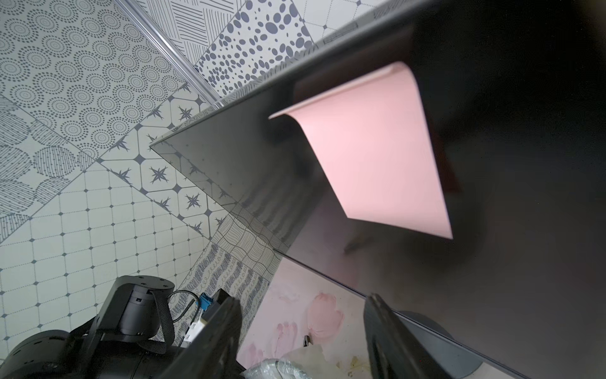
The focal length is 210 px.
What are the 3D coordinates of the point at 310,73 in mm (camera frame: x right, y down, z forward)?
(4, -35, 72)

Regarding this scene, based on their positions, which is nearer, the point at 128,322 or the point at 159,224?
the point at 128,322

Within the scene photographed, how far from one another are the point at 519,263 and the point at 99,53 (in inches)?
30.92

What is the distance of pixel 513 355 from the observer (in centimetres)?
19.1

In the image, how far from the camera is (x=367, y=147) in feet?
0.27

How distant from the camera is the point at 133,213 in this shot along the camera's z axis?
536 mm

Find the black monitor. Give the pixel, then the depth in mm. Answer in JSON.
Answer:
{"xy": [508, 164], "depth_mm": 61}

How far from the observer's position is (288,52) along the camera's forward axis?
1.516ft

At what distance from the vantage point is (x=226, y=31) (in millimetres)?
491

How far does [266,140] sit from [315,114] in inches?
1.81

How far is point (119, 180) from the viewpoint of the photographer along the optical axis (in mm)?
520

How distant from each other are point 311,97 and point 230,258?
71.6 cm

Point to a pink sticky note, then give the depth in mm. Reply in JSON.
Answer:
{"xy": [371, 147], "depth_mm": 81}

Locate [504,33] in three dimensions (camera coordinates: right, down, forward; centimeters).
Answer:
(4.1, -2.8, 4.2)

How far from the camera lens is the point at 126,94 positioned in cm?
54.0

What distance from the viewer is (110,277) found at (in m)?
0.50

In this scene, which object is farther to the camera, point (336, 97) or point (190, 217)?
point (190, 217)

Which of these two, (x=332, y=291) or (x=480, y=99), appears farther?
(x=332, y=291)
